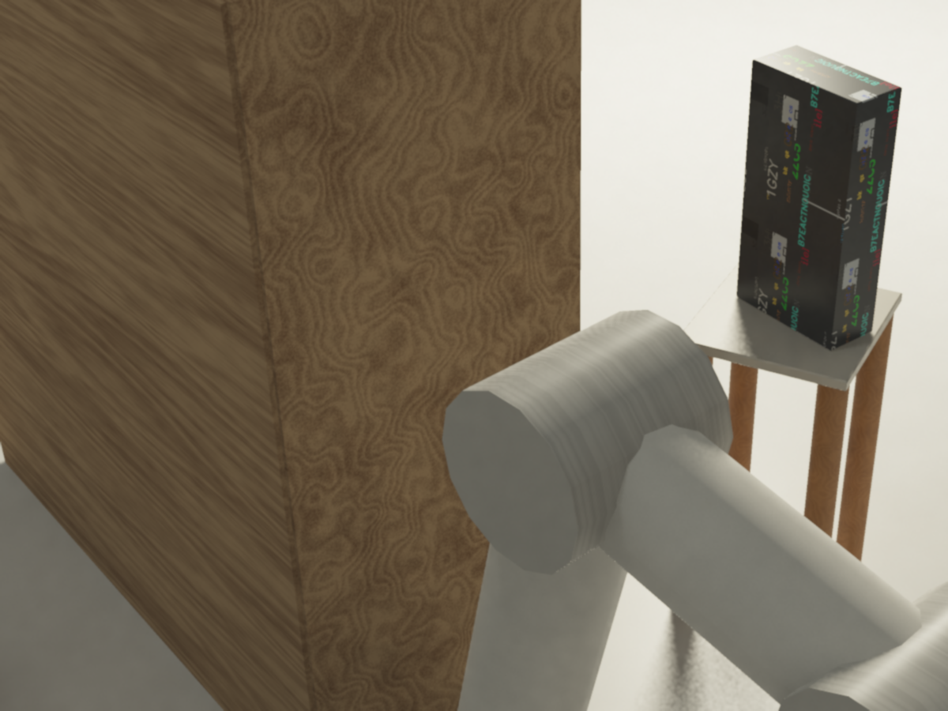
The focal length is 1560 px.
Between point (780, 198) and point (679, 371), the nearer to the camera turns out to be point (679, 371).
The box near (816, 193) appears at a camera distance of 98.2cm.
In this image, the depth of point (746, 467) is roughly 120.6cm.
